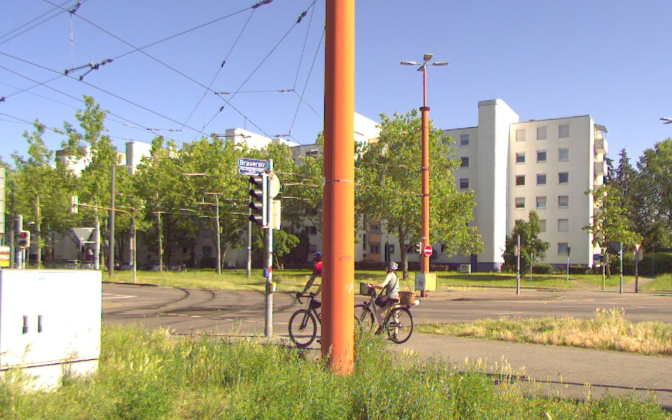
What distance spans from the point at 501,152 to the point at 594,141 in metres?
11.6

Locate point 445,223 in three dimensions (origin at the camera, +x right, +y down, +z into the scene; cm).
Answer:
(1021, 117, 5306)

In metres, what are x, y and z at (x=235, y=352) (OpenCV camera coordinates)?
(-1.35, 1.86, 7.76)

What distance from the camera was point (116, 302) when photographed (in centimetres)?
2393

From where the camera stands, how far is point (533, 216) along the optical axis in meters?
60.1

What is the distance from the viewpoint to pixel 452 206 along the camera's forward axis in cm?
5598

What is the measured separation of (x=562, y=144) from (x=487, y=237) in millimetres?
14406

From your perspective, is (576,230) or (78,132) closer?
(78,132)

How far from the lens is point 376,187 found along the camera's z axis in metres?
52.2

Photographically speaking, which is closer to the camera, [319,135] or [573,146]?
[319,135]

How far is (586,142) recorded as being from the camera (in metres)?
68.7

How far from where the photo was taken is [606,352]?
9.48 metres

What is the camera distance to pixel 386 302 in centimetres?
1198

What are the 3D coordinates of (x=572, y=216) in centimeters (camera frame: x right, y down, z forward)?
(2866, 78, 6865)

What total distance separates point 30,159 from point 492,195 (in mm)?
48928

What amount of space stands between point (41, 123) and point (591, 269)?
5510cm

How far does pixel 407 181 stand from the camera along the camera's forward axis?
5427cm

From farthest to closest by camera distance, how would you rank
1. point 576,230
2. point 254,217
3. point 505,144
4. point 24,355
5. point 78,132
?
1. point 505,144
2. point 576,230
3. point 78,132
4. point 254,217
5. point 24,355

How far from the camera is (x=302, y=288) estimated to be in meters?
11.1

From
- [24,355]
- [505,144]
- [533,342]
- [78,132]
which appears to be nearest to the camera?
[24,355]

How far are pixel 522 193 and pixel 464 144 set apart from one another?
10.0 metres

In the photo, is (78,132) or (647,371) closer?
(647,371)

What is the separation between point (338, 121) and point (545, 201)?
223ft
